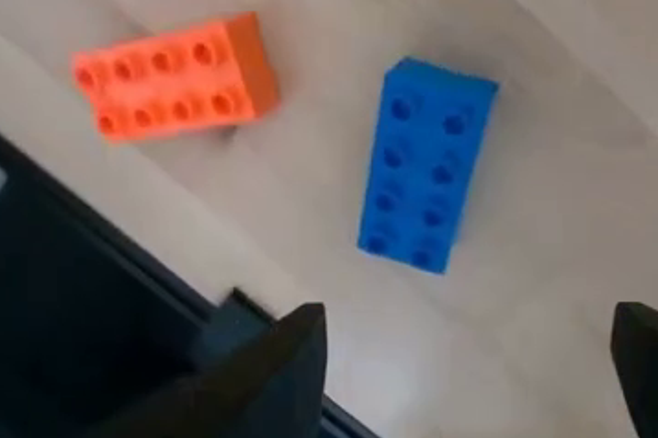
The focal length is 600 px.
After turning this image a quarter turn clockwise, is the orange block @ x=179, y=81 below or above the blue block @ x=436, y=100? -> Above.
With x increasing rightward in the image, would sorting the list [the blue block @ x=436, y=100, the orange block @ x=179, y=81] by ascending x leave it unchanged? -> No.
